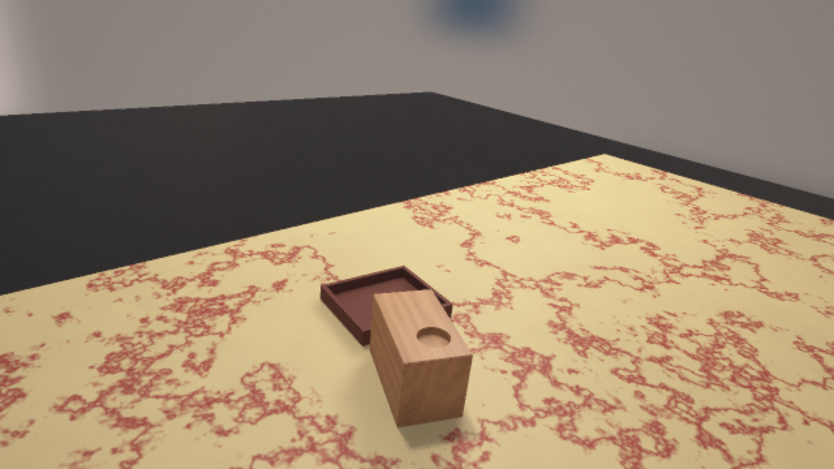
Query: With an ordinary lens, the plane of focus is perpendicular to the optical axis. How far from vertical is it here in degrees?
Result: 24°.
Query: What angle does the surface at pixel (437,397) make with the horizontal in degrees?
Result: 90°.
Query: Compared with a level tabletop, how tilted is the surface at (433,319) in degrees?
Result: 0°.
